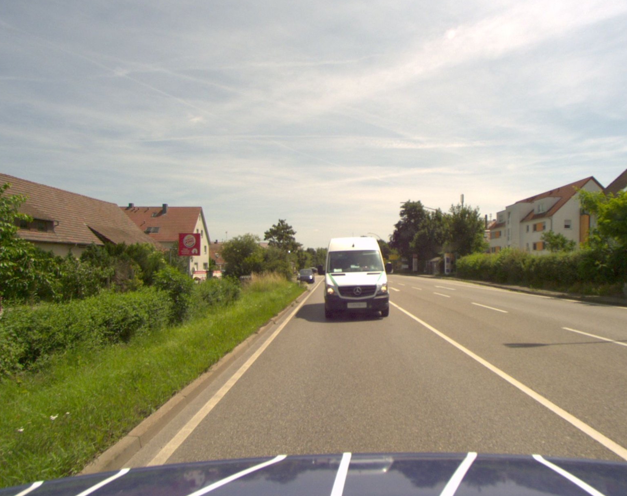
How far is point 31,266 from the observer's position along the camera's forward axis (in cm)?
868

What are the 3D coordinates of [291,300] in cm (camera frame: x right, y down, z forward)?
(-85, 234, 1641)

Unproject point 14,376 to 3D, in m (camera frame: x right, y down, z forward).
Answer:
(-4.75, 2.07, 6.33)

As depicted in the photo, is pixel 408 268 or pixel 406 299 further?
pixel 408 268

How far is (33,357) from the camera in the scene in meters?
6.82

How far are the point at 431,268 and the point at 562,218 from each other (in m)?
19.5

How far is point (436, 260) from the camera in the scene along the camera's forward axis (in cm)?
5307

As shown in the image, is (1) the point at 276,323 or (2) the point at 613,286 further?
(2) the point at 613,286

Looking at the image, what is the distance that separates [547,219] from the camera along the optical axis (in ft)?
163

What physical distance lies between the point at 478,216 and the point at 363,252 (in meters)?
39.1

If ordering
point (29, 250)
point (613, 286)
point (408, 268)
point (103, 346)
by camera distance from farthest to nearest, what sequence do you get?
point (408, 268)
point (613, 286)
point (29, 250)
point (103, 346)

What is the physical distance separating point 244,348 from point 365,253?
6.31m

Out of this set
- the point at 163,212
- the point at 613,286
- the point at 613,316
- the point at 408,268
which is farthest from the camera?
the point at 408,268

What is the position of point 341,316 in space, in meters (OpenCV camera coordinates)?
(0.87, 1.97, 10.49)

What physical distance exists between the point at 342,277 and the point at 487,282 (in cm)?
2109

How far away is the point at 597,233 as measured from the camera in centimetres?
1481

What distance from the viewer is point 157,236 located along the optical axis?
196 feet

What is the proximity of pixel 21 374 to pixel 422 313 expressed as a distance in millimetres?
10259

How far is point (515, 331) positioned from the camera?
8.37 meters

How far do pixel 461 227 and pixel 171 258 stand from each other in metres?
33.6

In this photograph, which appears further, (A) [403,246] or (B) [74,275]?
(A) [403,246]

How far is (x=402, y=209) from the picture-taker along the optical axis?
241ft

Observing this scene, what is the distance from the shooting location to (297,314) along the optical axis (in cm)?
1319
